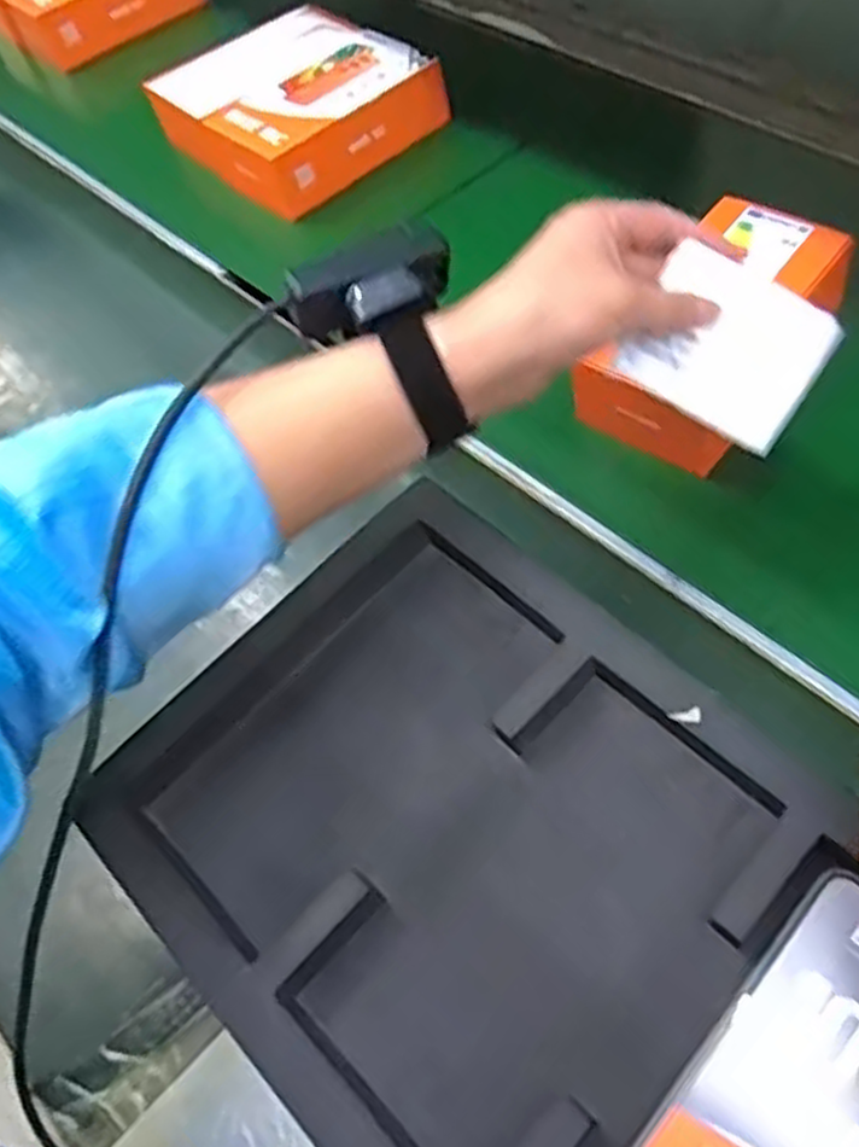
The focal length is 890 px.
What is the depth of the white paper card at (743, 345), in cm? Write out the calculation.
Opposite edges: (659, 275), (823, 369)
Actual size ≈ 8.9 cm
Size in pixels = sqrt((823 - 659)^2 + (369 - 275)^2) = 189 px
Distance = focal length * actual size / size in pixels = 890 * 8.9 / 189 = 41.9 cm
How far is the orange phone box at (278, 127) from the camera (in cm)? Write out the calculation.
Opposite edges: (197, 162), (420, 52)
Actual size ≈ 22.6 cm
Size in pixels = sqrt((420 - 197)^2 + (162 - 52)^2) = 249 px
Distance = focal length * actual size / size in pixels = 890 * 22.6 / 249 = 80.8 cm
